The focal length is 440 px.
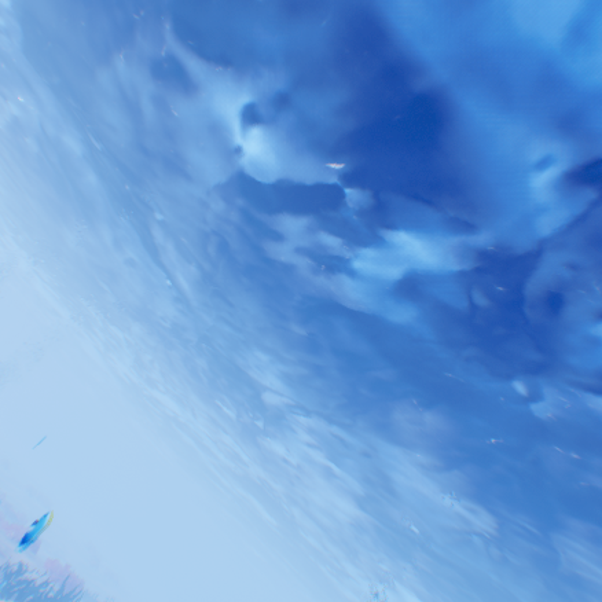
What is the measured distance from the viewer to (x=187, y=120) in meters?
11.9

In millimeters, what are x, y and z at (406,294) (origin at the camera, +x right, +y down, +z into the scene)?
(2528, -179, 10776)

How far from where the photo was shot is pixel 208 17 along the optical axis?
917 cm

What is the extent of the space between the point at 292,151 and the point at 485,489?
11.7m

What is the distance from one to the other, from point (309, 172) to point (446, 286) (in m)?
4.04

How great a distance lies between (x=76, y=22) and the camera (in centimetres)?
1231

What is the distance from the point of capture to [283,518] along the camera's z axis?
36.8 metres

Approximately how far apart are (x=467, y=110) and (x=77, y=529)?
58.4 meters

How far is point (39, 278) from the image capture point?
43.0 meters

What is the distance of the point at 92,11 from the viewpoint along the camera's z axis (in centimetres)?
1152

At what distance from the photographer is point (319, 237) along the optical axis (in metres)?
11.5

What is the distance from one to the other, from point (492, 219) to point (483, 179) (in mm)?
795

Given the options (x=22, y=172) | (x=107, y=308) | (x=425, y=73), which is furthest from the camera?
(x=107, y=308)

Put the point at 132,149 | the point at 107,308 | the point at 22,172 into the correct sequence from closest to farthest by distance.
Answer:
1. the point at 132,149
2. the point at 22,172
3. the point at 107,308

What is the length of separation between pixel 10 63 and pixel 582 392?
22204 mm

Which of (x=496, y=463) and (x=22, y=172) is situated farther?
(x=22, y=172)

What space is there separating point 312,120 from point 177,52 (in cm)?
419

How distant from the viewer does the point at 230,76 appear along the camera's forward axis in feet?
32.3

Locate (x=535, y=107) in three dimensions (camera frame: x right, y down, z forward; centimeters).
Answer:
(344, -286, 649)

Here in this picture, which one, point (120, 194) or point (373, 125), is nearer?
point (373, 125)

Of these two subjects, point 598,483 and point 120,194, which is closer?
point 598,483

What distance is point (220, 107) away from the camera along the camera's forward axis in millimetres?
10725

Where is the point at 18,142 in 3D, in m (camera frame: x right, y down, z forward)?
(-14.77, -8.32, 22.02)
